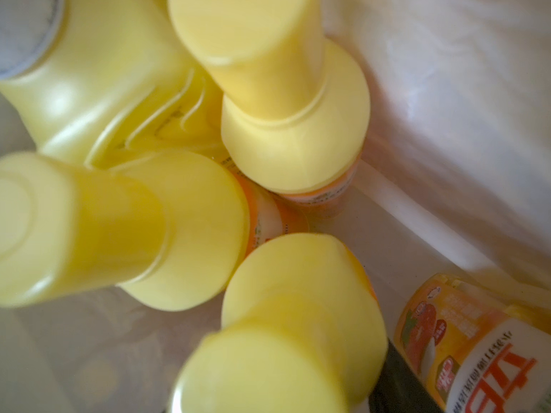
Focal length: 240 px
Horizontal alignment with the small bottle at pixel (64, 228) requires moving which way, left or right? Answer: Left, no doubt.
